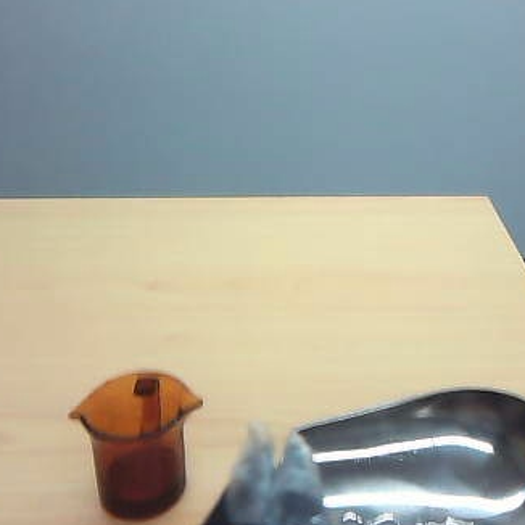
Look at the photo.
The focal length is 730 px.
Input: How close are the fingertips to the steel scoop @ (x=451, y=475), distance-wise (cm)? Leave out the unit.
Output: 36.6
